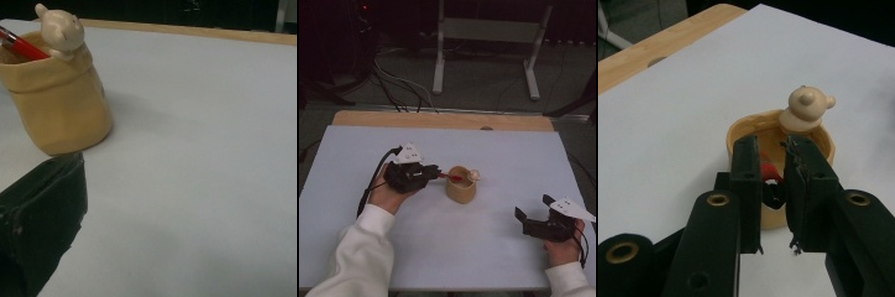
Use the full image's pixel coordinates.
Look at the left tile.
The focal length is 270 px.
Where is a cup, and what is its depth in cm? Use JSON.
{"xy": [56, 105], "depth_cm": 19.5}
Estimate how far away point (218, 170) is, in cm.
19.7
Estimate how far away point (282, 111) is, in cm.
24.4
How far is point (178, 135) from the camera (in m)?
0.231
